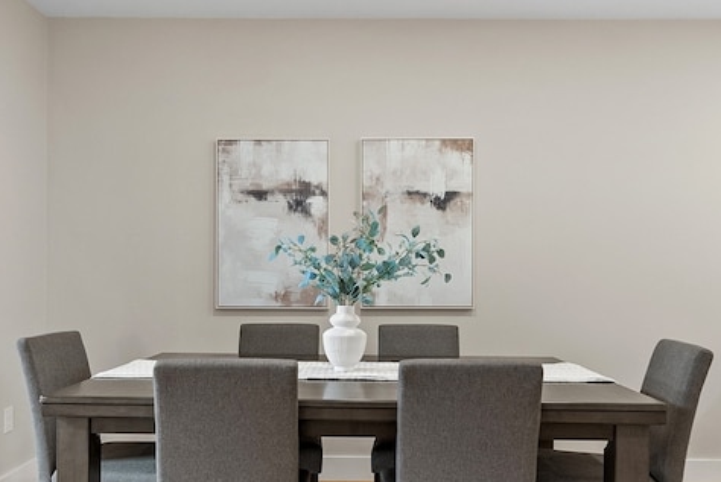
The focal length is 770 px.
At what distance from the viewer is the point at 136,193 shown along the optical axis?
4.24 m

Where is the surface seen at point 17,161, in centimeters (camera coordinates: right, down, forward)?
(-174, -40, 391)

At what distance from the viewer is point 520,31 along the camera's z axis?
4.28 metres

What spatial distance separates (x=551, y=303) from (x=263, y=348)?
5.43 feet

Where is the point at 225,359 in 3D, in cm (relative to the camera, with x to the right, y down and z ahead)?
(-37, 32, 209)

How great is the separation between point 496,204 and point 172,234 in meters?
1.78

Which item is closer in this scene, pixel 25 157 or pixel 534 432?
pixel 534 432

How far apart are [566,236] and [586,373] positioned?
1.47 meters

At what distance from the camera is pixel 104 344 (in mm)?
4214

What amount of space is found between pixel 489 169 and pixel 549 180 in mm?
336

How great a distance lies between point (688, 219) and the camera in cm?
424

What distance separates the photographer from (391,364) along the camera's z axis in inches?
121

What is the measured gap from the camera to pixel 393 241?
4.20 m

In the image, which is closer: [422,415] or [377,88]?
[422,415]

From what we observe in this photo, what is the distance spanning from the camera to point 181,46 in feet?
14.0

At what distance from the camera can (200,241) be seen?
13.9 feet

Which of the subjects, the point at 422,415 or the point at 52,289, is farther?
the point at 52,289

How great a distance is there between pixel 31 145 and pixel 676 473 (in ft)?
11.2

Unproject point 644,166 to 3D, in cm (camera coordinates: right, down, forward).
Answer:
(154, -40, 425)

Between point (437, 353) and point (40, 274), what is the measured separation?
222cm

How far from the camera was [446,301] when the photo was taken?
418 cm
